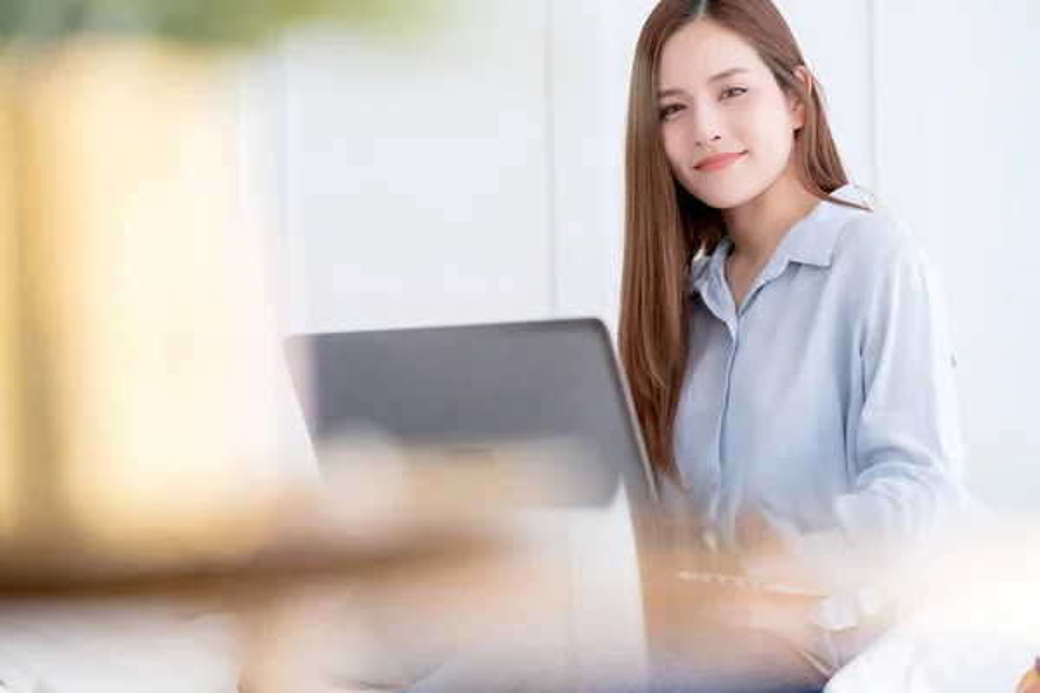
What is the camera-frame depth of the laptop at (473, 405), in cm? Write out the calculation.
Edges: (290, 342), (633, 415)
Physical size parallel to the image plane ~ 32.1 cm
Size in pixels = sqrt((633 - 290)**2 + (415 - 342)**2) = 351 px
Focal length ~ 2550 px
Depth = focal length * physical size / size in pixels = 2550 * 32.1 / 351 = 233.2 cm
